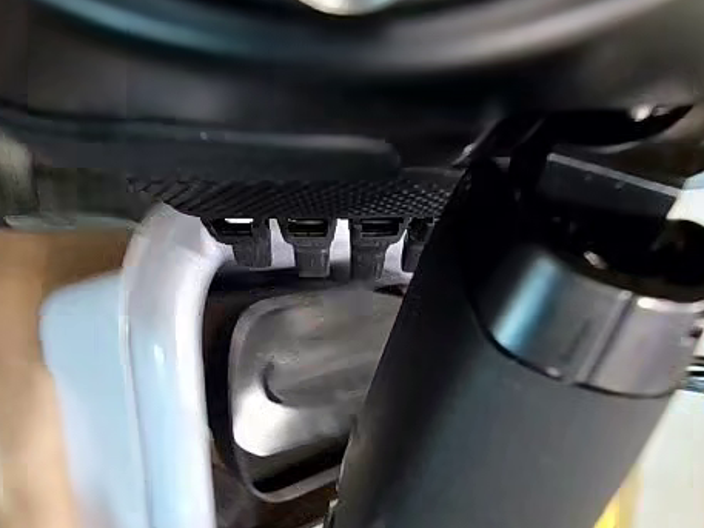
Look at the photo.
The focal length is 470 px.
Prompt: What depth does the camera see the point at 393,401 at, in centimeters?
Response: That's 7.5 centimeters.

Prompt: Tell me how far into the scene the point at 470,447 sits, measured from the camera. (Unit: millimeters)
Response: The point at 470,447 sits about 67 millimeters away.

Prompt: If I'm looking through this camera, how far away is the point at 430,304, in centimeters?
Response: That's 7.0 centimeters.

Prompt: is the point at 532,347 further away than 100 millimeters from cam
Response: no

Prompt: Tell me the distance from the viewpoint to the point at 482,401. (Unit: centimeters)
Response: Estimated at 6.5 centimeters.

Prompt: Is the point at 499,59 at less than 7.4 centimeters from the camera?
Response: yes

